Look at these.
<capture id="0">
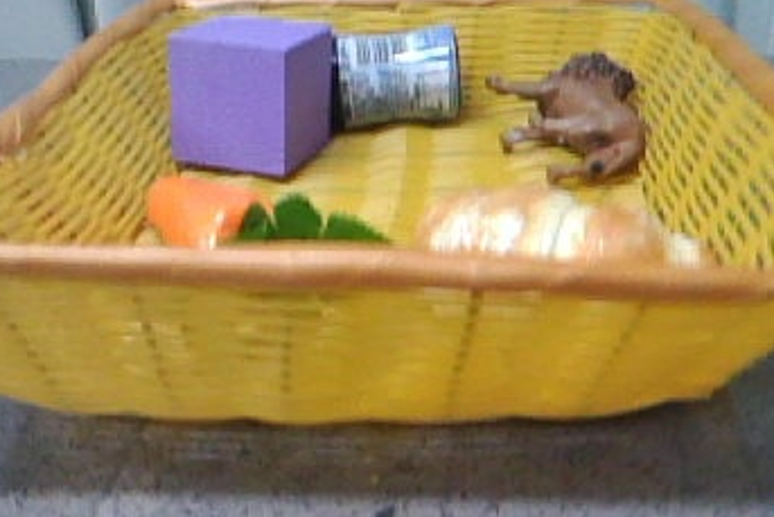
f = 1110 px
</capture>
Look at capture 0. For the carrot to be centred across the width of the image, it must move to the right.
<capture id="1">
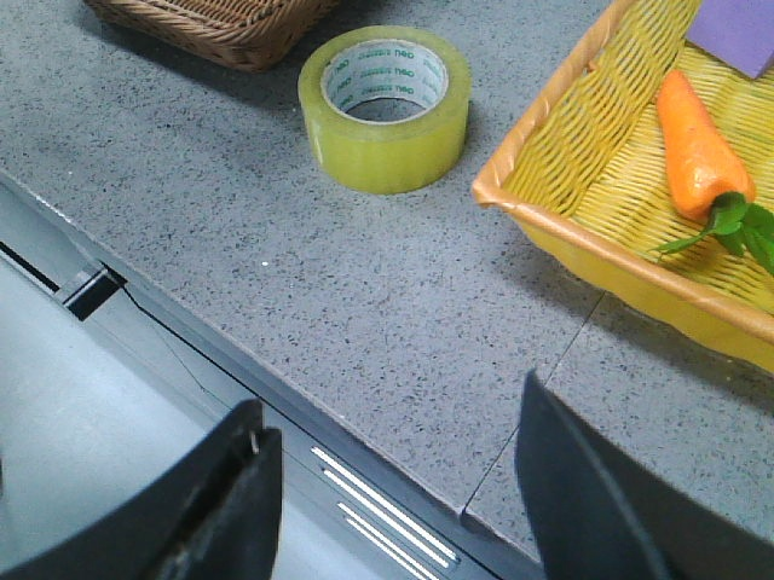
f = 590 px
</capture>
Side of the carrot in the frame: right.
